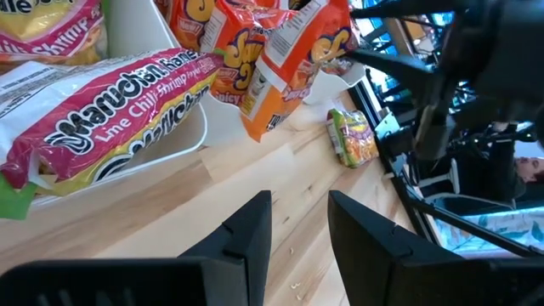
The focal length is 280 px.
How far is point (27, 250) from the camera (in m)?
0.162
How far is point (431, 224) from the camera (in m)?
0.719
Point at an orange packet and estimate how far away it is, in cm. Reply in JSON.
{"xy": [239, 28], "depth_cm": 20.4}
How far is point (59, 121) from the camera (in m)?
0.101
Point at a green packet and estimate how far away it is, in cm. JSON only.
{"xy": [348, 127], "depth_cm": 49.3}
